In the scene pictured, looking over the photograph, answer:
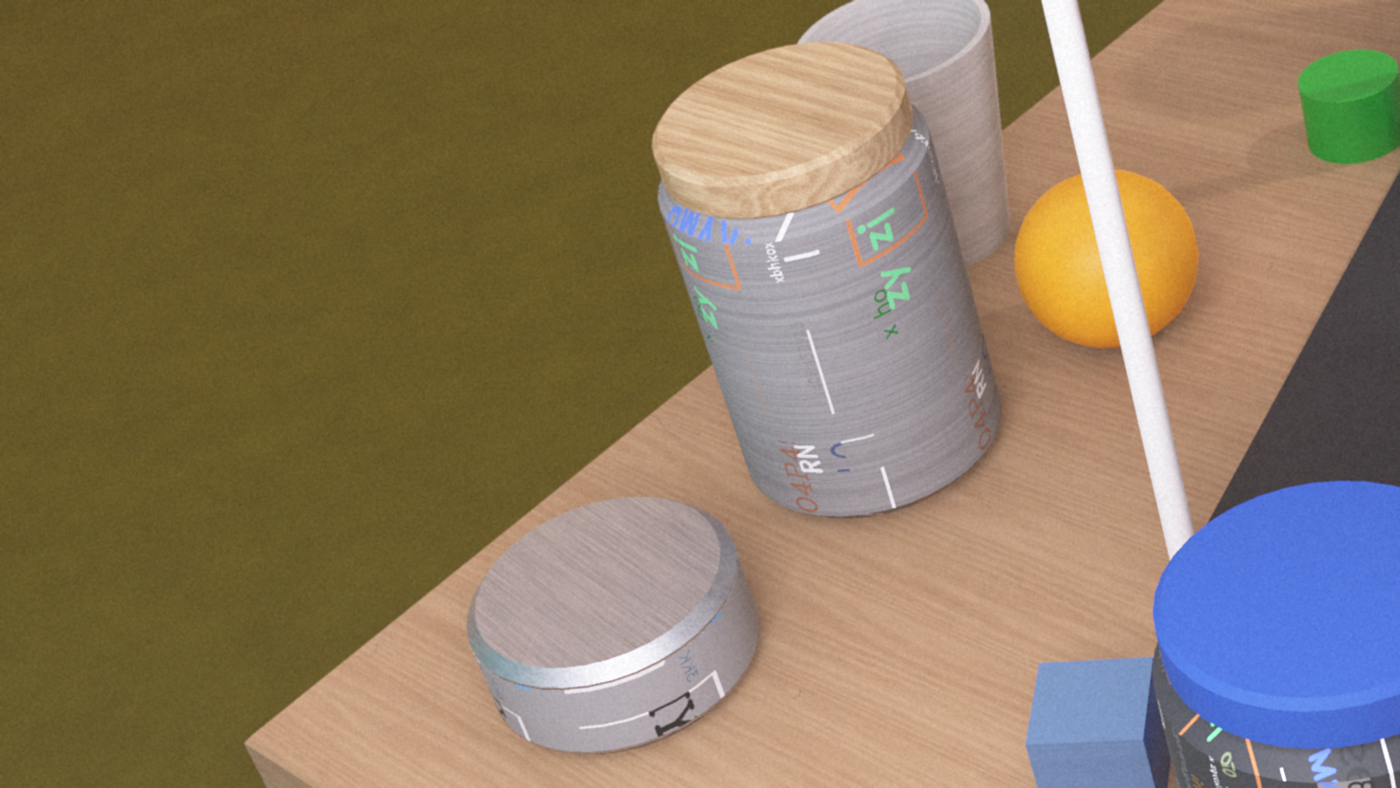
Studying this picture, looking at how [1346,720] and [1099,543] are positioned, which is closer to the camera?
[1346,720]

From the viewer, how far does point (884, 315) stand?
79.8cm

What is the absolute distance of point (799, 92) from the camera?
2.640 ft

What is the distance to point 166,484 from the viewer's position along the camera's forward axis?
230.7 centimetres

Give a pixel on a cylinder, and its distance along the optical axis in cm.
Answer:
[1351,106], 91.6 cm

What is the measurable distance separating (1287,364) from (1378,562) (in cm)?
26.7

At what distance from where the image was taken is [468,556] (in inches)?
82.74

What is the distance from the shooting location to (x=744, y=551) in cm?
84.9

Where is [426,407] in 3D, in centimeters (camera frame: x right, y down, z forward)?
(-23.5, 1.2, 229.1)

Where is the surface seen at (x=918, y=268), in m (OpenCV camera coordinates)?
(0.066, -0.038, 0.800)

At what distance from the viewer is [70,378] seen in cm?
250.0

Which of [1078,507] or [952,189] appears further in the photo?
[952,189]

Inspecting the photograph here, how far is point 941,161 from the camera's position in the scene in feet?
2.994

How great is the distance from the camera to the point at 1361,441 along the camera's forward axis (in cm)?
78.4

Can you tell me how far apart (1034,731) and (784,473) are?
0.535ft

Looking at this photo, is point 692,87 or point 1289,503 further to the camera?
point 692,87

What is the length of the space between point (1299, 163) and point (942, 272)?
0.634 ft

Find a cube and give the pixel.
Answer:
(1097, 726)

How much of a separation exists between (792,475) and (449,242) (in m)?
1.701
